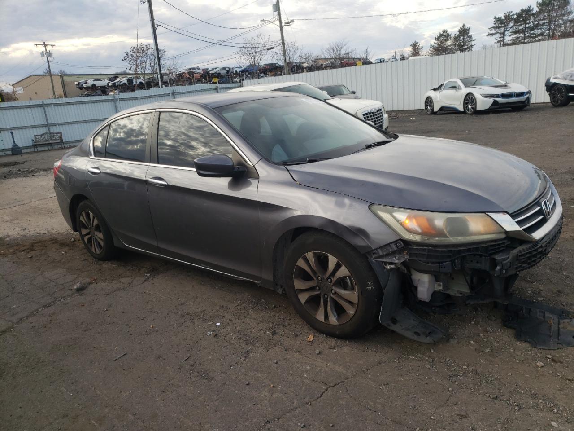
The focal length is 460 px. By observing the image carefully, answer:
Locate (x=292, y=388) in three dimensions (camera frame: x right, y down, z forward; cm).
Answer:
(3, 102, 270)

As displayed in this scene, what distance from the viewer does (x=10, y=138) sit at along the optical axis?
2277 cm

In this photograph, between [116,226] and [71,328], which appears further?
[116,226]

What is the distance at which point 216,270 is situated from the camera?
148 inches

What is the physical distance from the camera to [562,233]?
4.50 m

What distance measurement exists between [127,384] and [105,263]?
2.48 m

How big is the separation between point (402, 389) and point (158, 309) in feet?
7.29

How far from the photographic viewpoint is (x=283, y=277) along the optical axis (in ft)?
10.9

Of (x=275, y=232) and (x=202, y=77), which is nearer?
(x=275, y=232)

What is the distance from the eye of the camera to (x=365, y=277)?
2799 millimetres

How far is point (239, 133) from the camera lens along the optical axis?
353 centimetres

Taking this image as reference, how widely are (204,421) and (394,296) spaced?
1321mm

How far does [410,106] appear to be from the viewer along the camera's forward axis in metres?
24.0

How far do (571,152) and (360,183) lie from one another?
7.21 m

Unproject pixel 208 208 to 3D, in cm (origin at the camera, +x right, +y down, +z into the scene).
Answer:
(-61, -5, 358)

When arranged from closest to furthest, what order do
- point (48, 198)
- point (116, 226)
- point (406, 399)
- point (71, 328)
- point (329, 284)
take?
point (406, 399), point (329, 284), point (71, 328), point (116, 226), point (48, 198)

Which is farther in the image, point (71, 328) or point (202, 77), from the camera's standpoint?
point (202, 77)

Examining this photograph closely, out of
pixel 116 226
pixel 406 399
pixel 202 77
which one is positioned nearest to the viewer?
pixel 406 399

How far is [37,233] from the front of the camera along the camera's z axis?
670cm

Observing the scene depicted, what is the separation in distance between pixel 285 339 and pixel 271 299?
655 mm

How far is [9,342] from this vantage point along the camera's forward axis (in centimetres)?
366

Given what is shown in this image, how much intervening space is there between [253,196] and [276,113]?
3.21 ft

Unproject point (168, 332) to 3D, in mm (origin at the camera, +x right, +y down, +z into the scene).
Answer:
(-909, 902, 3506)
